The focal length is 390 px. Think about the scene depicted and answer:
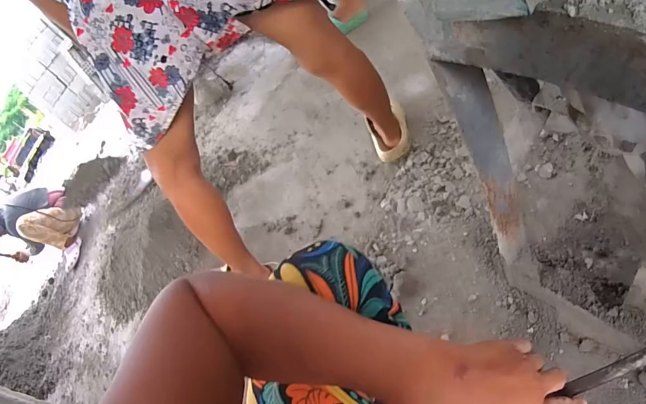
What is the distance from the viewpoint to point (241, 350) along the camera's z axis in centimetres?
26.7

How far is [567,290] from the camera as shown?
1.772 feet

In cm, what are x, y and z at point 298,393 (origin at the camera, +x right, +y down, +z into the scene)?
(-2.5, 17.1, 32.0)

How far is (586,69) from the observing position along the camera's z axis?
0.18m

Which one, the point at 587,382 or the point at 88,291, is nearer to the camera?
the point at 587,382

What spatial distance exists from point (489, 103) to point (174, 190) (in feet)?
1.85

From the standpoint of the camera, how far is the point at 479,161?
391 millimetres

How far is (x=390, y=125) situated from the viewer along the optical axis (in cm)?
91.4

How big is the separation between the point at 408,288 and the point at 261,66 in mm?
1353

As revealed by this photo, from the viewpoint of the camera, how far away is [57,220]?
6.061ft

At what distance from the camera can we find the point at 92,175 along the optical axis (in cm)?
117.6

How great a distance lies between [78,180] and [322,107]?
899mm

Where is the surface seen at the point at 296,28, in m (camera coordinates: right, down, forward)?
(-0.046, -0.276, 0.573)

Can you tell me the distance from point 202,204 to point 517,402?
2.117 feet

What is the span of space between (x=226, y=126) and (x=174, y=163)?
939 millimetres

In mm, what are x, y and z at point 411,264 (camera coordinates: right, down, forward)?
(185, 129, 791)

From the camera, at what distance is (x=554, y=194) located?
71.5cm

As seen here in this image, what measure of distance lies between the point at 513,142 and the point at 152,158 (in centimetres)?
59.7

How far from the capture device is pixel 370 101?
778 mm
